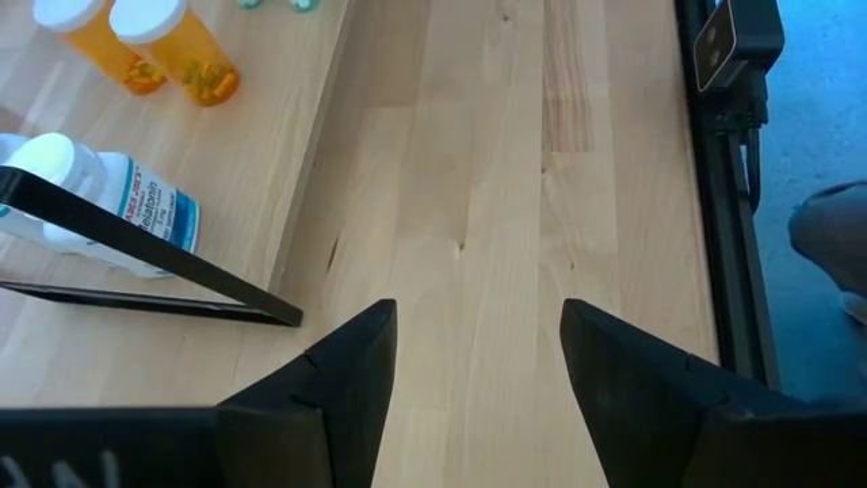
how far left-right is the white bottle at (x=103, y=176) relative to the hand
Probably 17.0 centimeters to the left.

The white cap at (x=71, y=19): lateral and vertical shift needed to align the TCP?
23.5 centimeters to the left and 9.6 centimeters up, roughly.

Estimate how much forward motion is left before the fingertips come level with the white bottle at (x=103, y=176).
I'd say 11.0 centimeters.

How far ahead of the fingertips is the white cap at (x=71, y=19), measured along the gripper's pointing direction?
About 20.0 centimeters, forward only.

